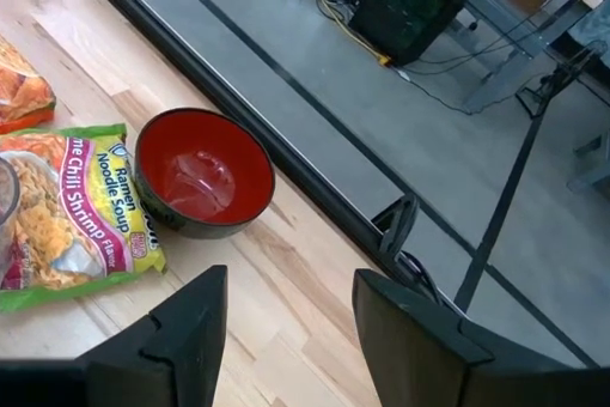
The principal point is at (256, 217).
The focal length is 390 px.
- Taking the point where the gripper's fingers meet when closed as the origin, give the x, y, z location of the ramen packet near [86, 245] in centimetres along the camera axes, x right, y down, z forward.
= (-12.8, 0.1, 16.0)
